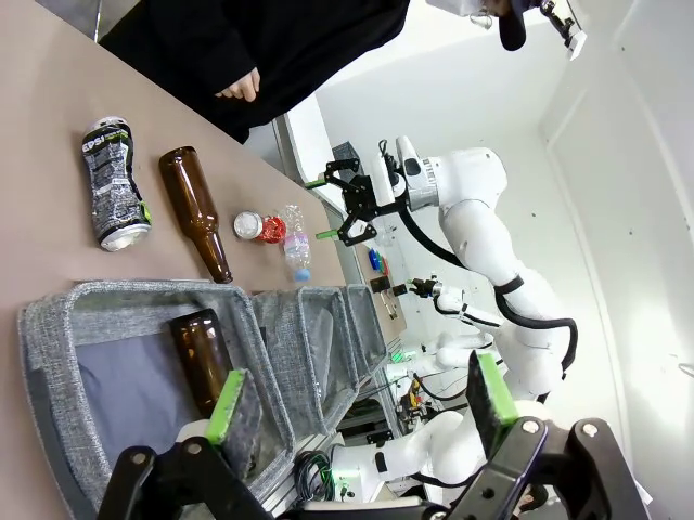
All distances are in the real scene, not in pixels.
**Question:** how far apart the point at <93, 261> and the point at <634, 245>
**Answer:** 3093 mm

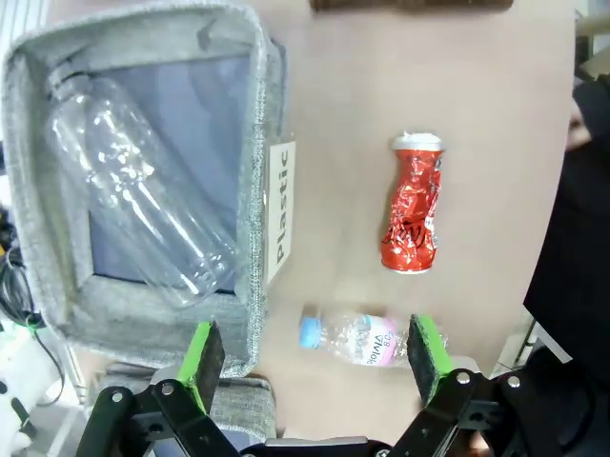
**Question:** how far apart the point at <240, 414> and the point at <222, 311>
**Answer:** 111 mm

